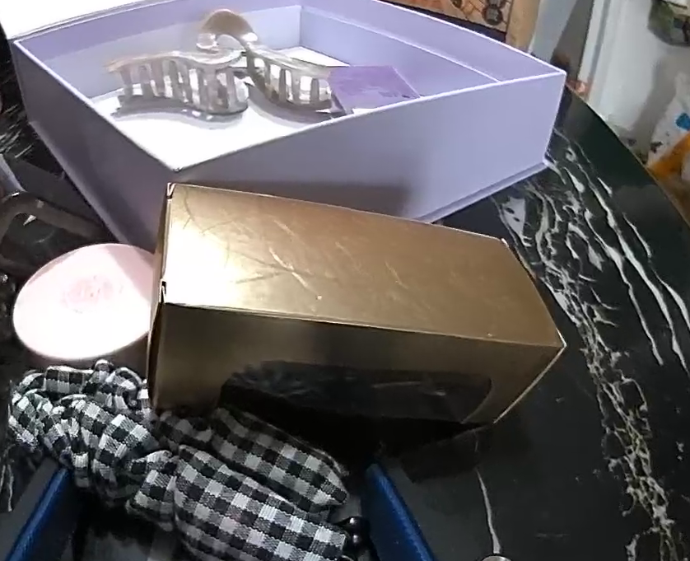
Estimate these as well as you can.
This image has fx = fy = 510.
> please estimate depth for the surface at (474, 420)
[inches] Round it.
5
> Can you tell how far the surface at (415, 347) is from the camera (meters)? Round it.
0.11
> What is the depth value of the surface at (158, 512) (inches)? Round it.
4
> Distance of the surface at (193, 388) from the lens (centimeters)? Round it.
11
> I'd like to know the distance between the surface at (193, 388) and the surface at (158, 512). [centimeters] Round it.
3
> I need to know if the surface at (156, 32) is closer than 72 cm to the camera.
yes
